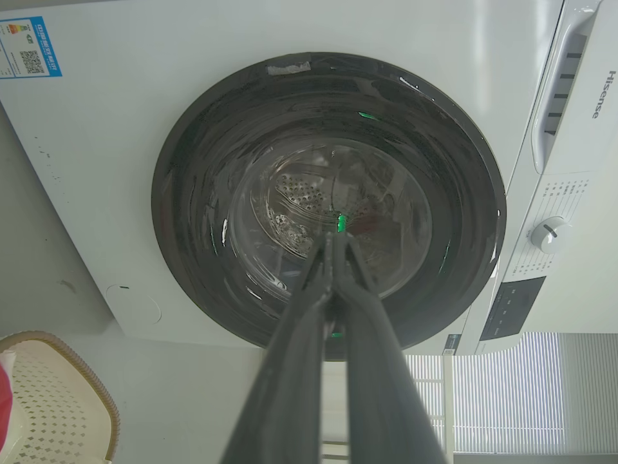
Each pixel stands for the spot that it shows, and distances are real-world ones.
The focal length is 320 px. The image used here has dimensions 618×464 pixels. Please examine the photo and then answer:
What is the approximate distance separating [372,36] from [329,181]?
0.216 m

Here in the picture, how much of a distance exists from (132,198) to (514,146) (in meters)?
0.569

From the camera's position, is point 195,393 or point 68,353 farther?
point 195,393

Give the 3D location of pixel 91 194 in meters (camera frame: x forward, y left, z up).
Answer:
(0.535, 0.351, 0.061)

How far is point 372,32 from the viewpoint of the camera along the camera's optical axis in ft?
1.103

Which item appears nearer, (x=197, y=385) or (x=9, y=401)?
(x=9, y=401)

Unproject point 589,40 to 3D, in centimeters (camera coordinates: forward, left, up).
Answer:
(30.6, -31.5, 21.6)

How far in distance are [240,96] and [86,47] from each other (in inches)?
8.43

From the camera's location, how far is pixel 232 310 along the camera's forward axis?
56.0cm

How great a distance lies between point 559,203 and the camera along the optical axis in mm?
436

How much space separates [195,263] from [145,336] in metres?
0.345

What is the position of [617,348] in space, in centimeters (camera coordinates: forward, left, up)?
(128.9, -142.3, -54.6)

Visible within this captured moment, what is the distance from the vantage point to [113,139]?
47.1cm

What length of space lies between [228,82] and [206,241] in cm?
24.2

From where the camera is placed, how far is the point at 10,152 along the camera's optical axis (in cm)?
51.9

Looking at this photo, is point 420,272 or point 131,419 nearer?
point 420,272

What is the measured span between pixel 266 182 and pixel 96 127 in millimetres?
247

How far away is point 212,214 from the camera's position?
0.490 m

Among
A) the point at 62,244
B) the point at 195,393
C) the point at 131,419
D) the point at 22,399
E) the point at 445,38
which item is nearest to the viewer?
the point at 445,38

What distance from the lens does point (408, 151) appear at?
39.7cm

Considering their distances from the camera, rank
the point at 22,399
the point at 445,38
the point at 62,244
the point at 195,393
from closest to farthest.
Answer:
the point at 445,38 < the point at 22,399 < the point at 62,244 < the point at 195,393

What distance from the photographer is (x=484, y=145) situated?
367mm

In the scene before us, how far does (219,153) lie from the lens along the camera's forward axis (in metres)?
0.431
